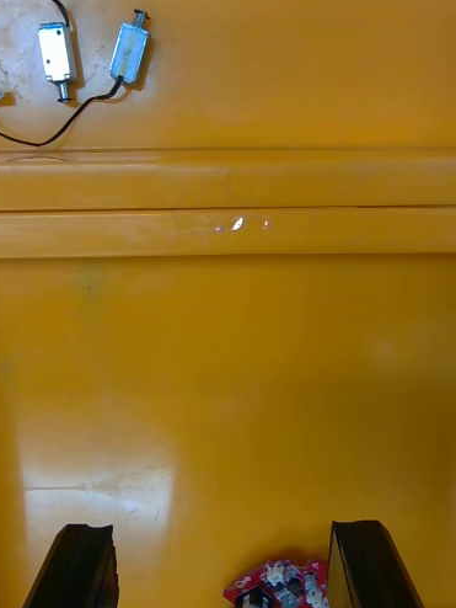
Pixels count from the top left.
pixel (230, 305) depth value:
23.3 cm
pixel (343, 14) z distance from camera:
20.0 cm
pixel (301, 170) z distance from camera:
15.5 cm
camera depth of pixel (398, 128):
21.2 cm
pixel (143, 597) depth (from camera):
28.3 cm
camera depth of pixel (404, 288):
23.3 cm
